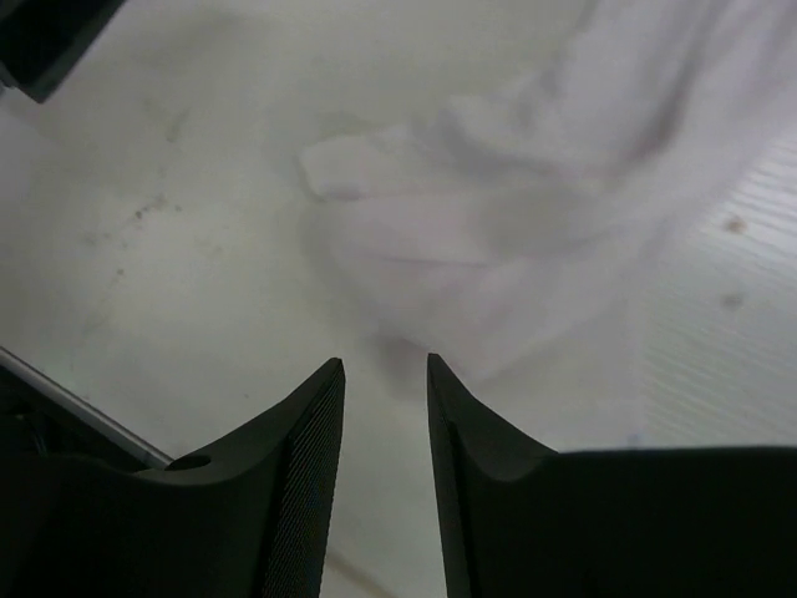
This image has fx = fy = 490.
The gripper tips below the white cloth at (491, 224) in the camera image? yep
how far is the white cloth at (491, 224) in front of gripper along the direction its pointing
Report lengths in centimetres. 7.0
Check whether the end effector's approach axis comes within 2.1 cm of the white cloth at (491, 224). nope
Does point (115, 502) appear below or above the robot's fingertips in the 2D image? below
